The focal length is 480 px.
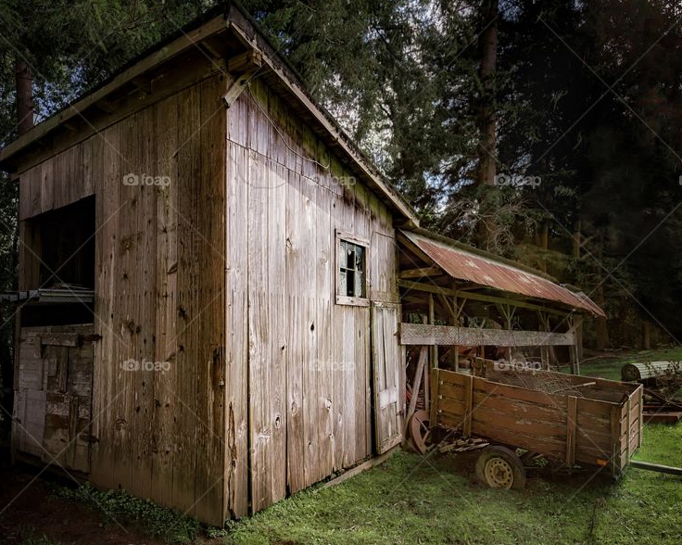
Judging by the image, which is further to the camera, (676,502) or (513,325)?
(513,325)

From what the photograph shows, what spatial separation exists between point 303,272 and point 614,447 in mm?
4648

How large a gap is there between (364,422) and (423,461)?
55.2 inches

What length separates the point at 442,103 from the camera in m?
20.4

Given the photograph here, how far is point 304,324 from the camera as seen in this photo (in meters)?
6.47

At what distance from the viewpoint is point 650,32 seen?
923 inches

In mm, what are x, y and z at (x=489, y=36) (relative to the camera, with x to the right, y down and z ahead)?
(6212, -9921, 20282)

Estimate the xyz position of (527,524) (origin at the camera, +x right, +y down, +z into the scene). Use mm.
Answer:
(2207, 2989, 5933)

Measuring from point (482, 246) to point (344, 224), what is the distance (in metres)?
12.8

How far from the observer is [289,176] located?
6.46m

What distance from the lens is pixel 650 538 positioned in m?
5.67

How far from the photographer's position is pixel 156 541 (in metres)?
4.90

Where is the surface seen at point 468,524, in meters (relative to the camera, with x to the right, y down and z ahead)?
(1.49, 2.97, 5.85)

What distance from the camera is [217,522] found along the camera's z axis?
5042mm

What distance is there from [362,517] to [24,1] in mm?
8968

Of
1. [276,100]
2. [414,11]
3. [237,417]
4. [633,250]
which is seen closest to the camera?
[237,417]

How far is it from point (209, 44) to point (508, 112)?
669 inches

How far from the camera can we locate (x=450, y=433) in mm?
9115

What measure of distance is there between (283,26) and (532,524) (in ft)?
37.0

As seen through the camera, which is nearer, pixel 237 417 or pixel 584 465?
pixel 237 417

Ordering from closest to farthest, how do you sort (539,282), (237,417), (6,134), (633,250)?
(237,417), (6,134), (539,282), (633,250)

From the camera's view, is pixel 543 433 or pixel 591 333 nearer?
pixel 543 433

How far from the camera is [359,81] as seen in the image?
43.8ft
